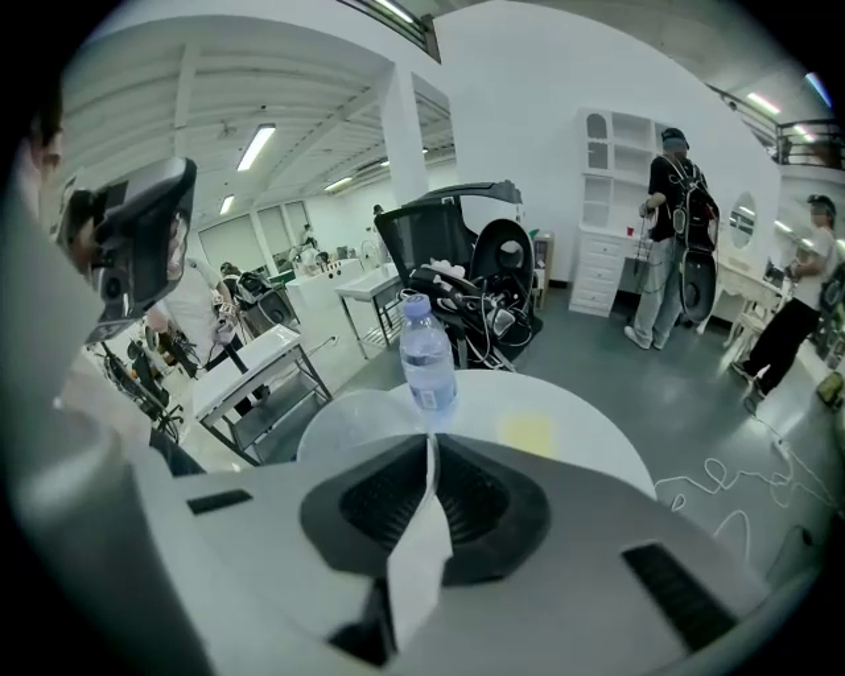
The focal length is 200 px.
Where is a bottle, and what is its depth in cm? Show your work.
Location: (427, 353)
Endpoints: (400, 359), (449, 348)
Size in the image = √((449 - 400)² + (359 - 348)²) = 50 px
Real size ≈ 6.1 cm
Depth = focal length × real size / size in the image = 200 × 6.1 / 50 = 24.4 cm
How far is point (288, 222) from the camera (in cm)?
457.3
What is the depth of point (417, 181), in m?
1.45
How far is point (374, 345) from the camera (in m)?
1.76
